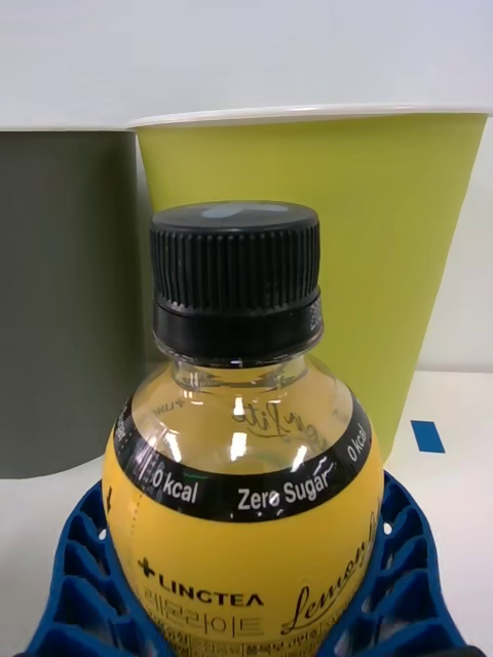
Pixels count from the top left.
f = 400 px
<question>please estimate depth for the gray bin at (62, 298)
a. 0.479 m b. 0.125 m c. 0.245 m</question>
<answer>c</answer>
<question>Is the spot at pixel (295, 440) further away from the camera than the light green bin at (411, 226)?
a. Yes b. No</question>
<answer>b</answer>
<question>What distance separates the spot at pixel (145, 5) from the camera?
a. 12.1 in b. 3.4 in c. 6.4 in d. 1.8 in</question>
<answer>a</answer>
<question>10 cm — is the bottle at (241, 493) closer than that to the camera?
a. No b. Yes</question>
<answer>b</answer>
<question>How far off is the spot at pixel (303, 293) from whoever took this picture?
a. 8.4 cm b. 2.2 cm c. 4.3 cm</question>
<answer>a</answer>
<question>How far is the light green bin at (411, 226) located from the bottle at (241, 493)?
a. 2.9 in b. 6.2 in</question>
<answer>b</answer>
